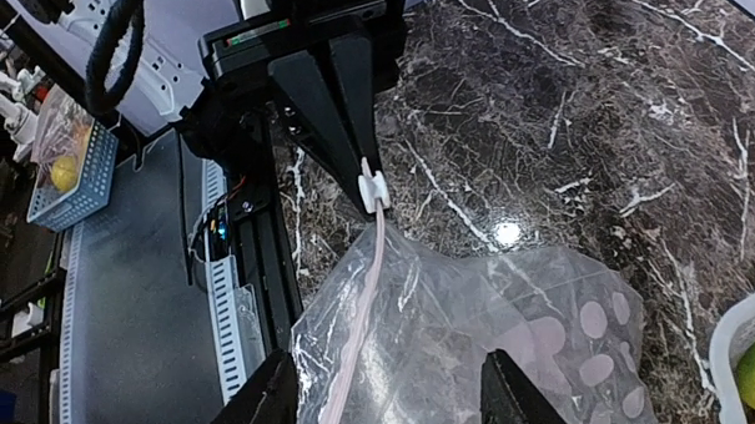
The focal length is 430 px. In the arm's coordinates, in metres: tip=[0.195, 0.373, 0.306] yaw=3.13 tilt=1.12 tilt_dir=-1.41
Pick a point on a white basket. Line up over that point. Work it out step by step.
White basket: at (741, 327)
Where the gripper would land: (503, 407)
Gap right in the image ≈ 0.181 m
Gap up in the image ≈ 0.012 m
Image right, in the arm's axes = (cos(yaw), sin(yaw)) = (cos(3.13), sin(3.13)) = (-1.000, 0.012)
Image up, in the arm's axes = (-sin(yaw), cos(yaw)) = (-0.012, -1.000)
Move = gap right × image right + gap up × image up = 0.181 × (-1.000, 0.012) + 0.012 × (-0.012, -1.000) = (-0.181, -0.010) m
Goal = tip + move = (0.195, 0.373) + (-0.181, -0.010) = (0.014, 0.363) m
Length of the move = √((-0.181)² + (-0.010)²) = 0.181 m
Lined up before the move (within 0.02 m)? 0.181 ≥ 0.02, so no
